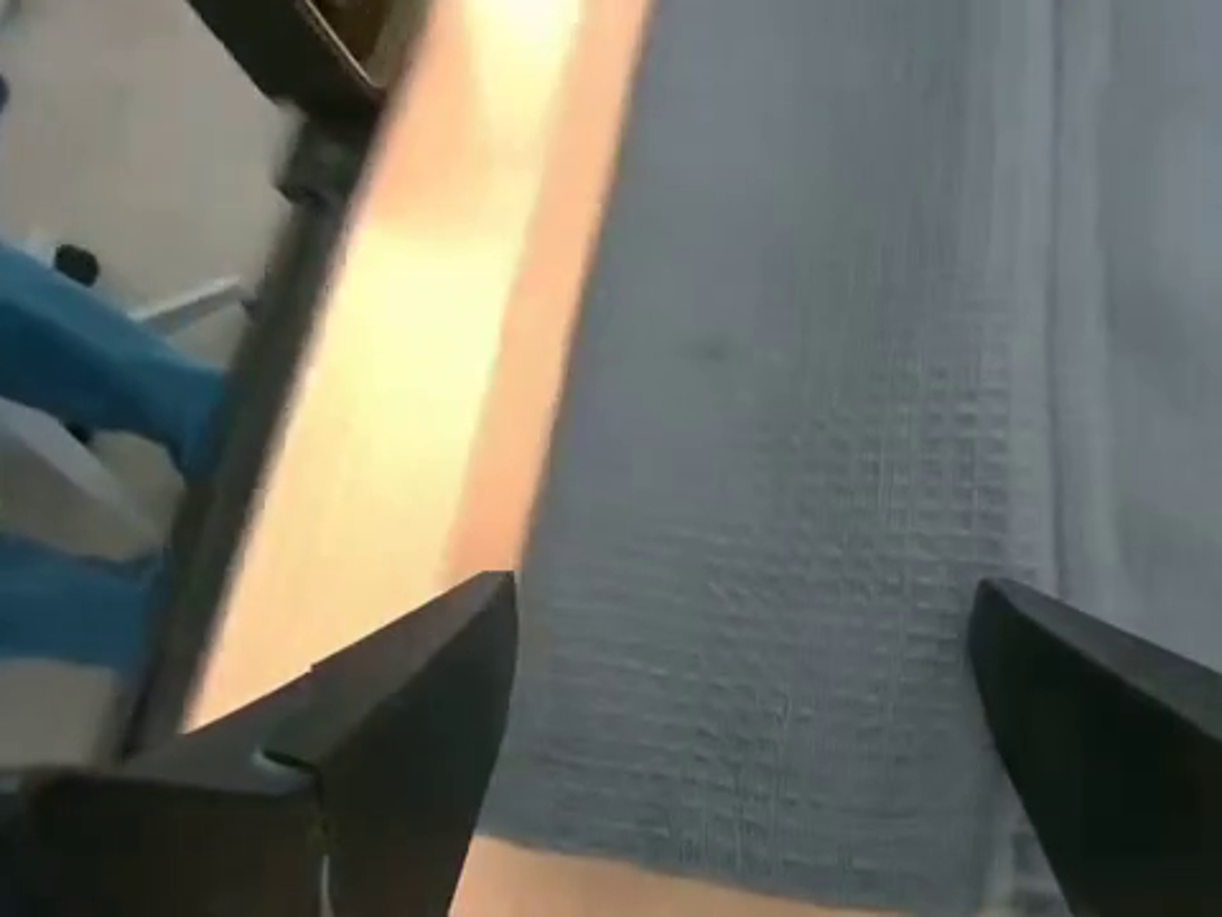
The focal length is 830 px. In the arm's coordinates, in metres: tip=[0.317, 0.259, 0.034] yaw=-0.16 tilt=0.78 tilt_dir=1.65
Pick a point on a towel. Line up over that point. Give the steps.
Towel: pixel (826, 459)
Where the gripper would land: (761, 612)
Gap right in the picture ≈ 0.010 m
Gap up in the picture ≈ 0.023 m
Picture right, in the arm's axes = (cos(yaw), sin(yaw)) = (cos(-0.16), sin(-0.16)) = (0.987, -0.159)
Picture up, in the arm's axes = (-sin(yaw), cos(yaw)) = (0.159, 0.987)
Move = gap right × picture right + gap up × picture up = 0.010 × (0.987, -0.159) + 0.023 × (0.159, 0.987) = (0.014, 0.021) m
New position = tip + move = (0.317, 0.259) + (0.014, 0.021) = (0.331, 0.280) m
Distance to move = √(0.014² + 0.021²) = 0.025 m
Lined up before the move (within 0.02 m)? 0.025 ≥ 0.02, so no
